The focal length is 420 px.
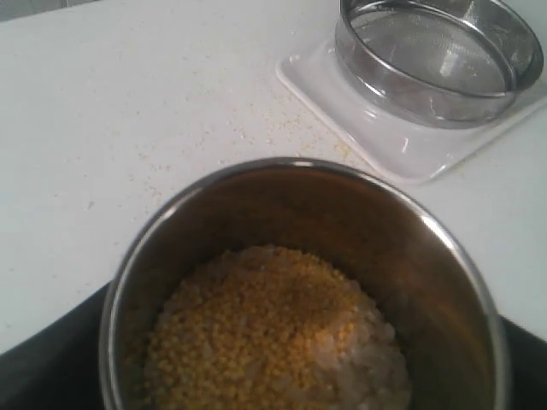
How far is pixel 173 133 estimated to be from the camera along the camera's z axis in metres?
0.367

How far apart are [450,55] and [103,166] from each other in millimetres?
391

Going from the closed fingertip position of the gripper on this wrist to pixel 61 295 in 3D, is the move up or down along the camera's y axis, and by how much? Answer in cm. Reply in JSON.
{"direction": "down", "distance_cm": 3.8}

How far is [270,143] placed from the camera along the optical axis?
14.69 inches

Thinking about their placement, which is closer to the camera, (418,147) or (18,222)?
(18,222)

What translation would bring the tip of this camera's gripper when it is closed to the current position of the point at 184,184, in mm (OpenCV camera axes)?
(-72, -33, 215)

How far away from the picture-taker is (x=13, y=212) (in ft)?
0.995

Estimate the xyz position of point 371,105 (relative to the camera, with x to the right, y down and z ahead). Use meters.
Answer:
(0.097, -0.079, 0.412)

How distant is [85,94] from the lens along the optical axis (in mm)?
383

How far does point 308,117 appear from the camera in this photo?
399mm

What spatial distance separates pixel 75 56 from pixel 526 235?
0.436 metres

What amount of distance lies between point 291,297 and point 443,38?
487 mm

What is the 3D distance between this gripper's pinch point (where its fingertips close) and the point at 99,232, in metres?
0.220

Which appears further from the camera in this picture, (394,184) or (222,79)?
(222,79)

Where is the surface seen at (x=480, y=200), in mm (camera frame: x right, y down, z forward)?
(177, 12, 360)

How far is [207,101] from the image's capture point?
0.397m

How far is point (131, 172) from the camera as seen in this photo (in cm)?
33.6

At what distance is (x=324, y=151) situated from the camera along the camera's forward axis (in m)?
0.374

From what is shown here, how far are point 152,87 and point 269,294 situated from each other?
1.123 ft

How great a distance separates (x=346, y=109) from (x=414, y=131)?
6.7 cm

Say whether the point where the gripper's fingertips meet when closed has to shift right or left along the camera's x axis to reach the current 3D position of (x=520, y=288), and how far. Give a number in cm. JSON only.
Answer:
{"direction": "right", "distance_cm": 18.0}

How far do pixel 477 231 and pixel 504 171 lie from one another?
8.4 centimetres

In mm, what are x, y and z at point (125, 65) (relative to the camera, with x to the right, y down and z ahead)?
(-144, -118, 414)

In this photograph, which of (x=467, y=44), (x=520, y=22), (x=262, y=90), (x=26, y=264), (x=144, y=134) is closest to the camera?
(x=26, y=264)

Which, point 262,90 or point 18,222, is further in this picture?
point 262,90

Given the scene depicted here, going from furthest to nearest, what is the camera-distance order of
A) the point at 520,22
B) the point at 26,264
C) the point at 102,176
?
1. the point at 520,22
2. the point at 102,176
3. the point at 26,264

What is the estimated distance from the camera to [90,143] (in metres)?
0.350
